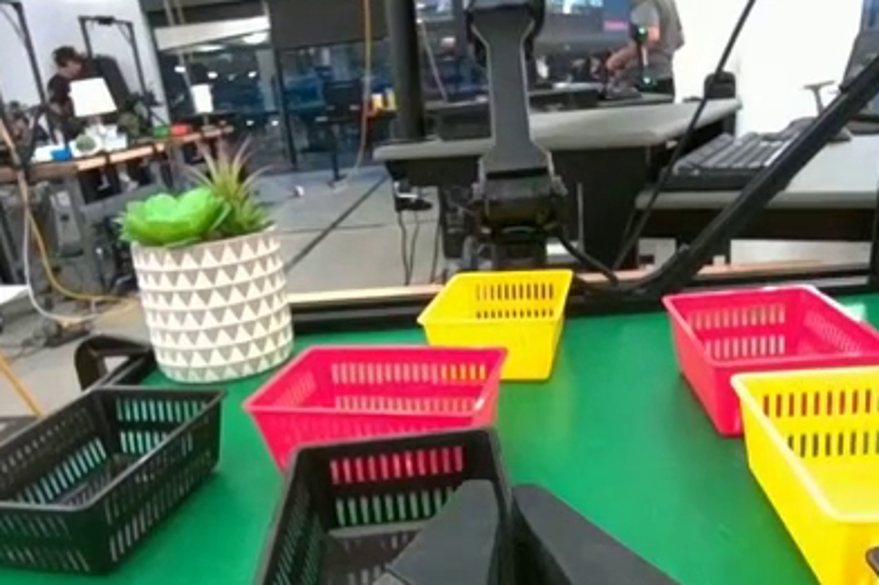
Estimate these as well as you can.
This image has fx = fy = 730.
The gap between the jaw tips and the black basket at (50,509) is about 33.5 centimetres.
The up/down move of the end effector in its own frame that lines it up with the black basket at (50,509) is 12.7 centimetres down.
